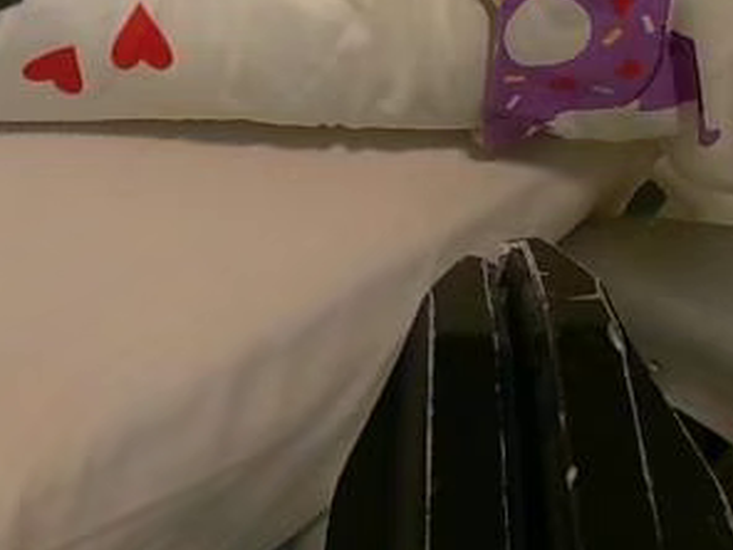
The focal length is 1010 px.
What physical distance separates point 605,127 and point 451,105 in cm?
6.0

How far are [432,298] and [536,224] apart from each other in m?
0.363

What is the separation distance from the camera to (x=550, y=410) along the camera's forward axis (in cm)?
7.9

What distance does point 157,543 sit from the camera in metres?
0.400

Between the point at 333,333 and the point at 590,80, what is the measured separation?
14.0 centimetres

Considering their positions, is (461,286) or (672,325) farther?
(672,325)

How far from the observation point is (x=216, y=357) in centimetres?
38.3

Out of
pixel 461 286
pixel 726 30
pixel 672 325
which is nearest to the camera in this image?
pixel 461 286

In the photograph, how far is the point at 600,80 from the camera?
1.179 feet

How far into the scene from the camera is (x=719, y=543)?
0.070 metres

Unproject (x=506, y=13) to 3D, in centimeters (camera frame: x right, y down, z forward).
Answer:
(4.8, -9.0, 34.4)

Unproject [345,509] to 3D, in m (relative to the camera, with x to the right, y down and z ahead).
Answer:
(-0.002, 0.018, 0.082)

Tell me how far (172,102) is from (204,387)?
10.3cm

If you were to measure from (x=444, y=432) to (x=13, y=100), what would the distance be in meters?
0.314

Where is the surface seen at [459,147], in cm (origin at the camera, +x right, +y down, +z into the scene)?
(3.9, -5.4, 42.7)

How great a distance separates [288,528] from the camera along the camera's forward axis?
498 mm

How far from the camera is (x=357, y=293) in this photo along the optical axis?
0.408 metres

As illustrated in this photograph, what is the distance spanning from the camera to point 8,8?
13.13 inches

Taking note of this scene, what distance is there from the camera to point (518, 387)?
8.5cm

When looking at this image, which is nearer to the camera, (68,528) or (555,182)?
(68,528)

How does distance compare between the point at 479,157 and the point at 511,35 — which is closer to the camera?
the point at 511,35

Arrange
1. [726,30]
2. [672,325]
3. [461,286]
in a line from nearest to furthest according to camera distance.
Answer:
[461,286] < [726,30] < [672,325]

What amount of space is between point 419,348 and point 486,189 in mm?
344
